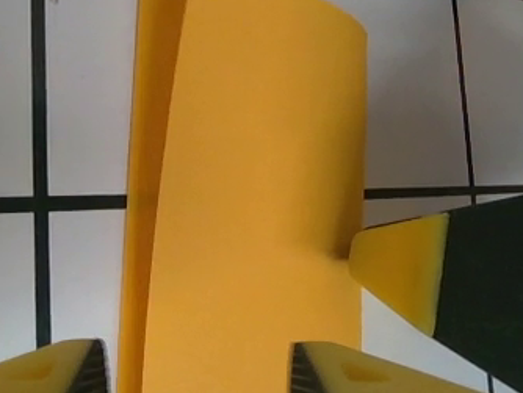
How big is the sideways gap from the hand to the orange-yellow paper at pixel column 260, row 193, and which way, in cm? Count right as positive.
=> 2.1
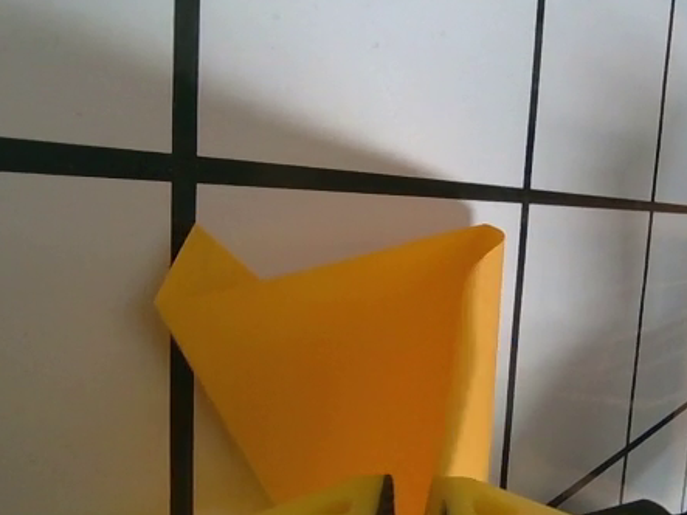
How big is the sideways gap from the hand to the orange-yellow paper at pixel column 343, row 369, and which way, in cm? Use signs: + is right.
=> -1.2
